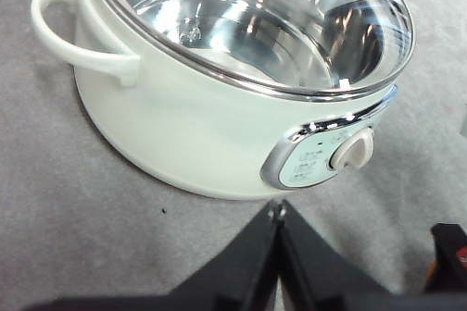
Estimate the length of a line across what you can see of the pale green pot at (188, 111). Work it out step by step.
Real size ~ 22.9 cm
Edge pixels: (51, 53), (411, 53)
Apparent size = 411 - 51 = 360 px
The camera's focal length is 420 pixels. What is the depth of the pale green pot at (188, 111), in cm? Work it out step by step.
Distance = focal length * real size / apparent size = 420 * 22.9 / 360 = 26.7 cm
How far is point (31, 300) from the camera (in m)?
0.253
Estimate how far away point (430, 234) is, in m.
0.390
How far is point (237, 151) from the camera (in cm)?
26.4
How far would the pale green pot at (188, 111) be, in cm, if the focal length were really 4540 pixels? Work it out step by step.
Distance = focal length * real size / apparent size = 4540 * 22.9 / 360 = 288.8 cm
